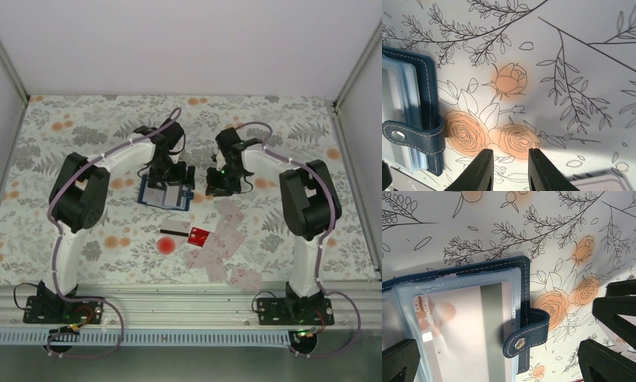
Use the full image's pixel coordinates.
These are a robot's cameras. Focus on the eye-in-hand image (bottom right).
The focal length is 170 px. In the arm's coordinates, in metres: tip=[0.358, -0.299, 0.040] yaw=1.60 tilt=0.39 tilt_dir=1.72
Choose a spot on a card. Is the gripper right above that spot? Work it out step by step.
Card: at (461, 322)
Spot straight below the gripper: (489, 331)
Error right in the picture ~ -0.017 m
Error up in the picture ~ 0.010 m
Picture right, in the arm's axes = (cos(yaw), sin(yaw)) = (cos(1.60), sin(1.60)) = (-0.029, 1.000)
Picture up, in the arm's axes = (-sin(yaw), cos(yaw)) = (-1.000, -0.029)
Move = error right * picture right + error up * picture up = -0.017 * (-0.029, 1.000) + 0.010 * (-1.000, -0.029) = (-0.010, -0.017) m
New position = tip + move = (0.358, -0.299) + (-0.010, -0.017) = (0.348, -0.316) m
Distance to move = sqrt((-0.010)**2 + (-0.017)**2) = 0.01972 m
Lined up (within 0.02 m)? 0.01972 < 0.02, so yes
